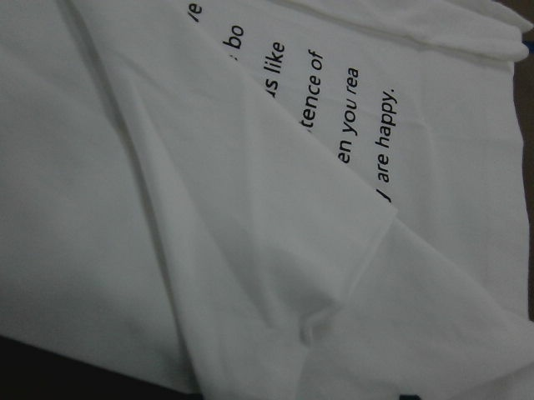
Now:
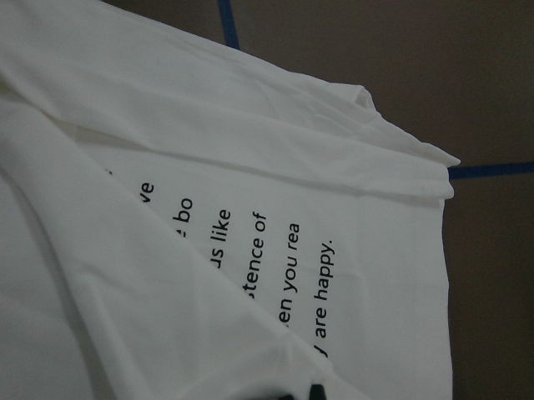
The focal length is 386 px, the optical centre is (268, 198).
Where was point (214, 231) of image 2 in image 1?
[267, 61]
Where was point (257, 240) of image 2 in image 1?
[313, 77]
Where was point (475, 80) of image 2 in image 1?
out of view
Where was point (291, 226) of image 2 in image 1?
[350, 70]
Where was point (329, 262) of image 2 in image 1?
[391, 110]
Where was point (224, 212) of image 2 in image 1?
[277, 44]
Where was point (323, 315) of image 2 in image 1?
[385, 162]
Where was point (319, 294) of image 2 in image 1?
[381, 141]
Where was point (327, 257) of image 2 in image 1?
[389, 106]
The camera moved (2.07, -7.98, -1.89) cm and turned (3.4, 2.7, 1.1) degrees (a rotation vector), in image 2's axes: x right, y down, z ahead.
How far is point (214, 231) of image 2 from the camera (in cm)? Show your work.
Match in image 1: (267, 61)
Lens distortion: small
With the camera's turn undone = (267, 61) rotated by (-3.4, -2.7, -1.1) degrees = (247, 86)
Parallax in y = 86 - 231 = -145 px
Pixels from centre = 86 - 198 = -112 px
Depth = (focal length · move down - pixels from centre · move ahead) / parallax = (386 · (-7.98) - (-112) · (-1.89)) / (-145) = (-3080.28 - 211.68) / (-145) = -3291.96 / (-145) = 22.7 cm
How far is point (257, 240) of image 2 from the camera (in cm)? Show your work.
Match in image 1: (313, 77)
Lens distortion: small
With the camera's turn undone = (313, 77) rotated by (-3.4, -2.7, -1.1) degrees = (292, 102)
Parallax in y = 102 - 240 = -138 px
Pixels from centre = 102 - 198 = -96 px
Depth = (focal length · move down - pixels from centre · move ahead) / parallax = (386 · (-7.98) - (-96) · (-1.89)) / (-138) = (-3080.28 - 181.44) / (-138) = -3261.72 / (-138) = 23.6 cm
